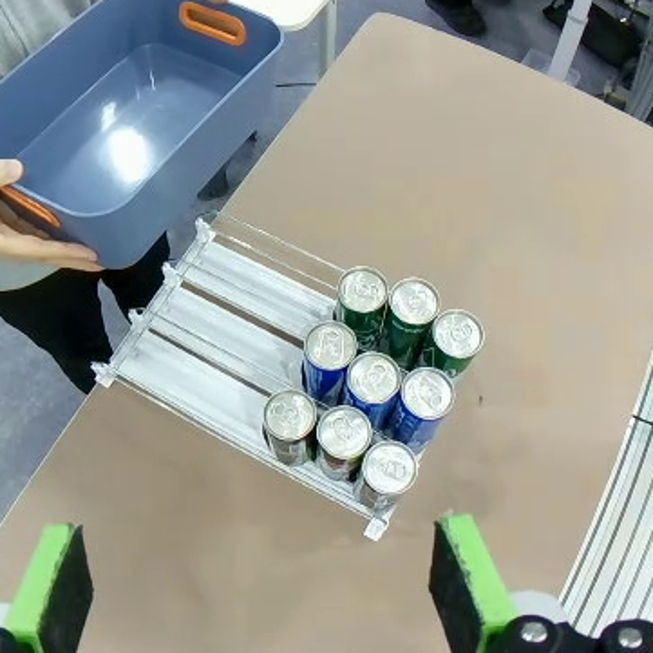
I'd like to know the width of the cans.
5.6 cm
Quick one: depth of the cans?
60.2 cm
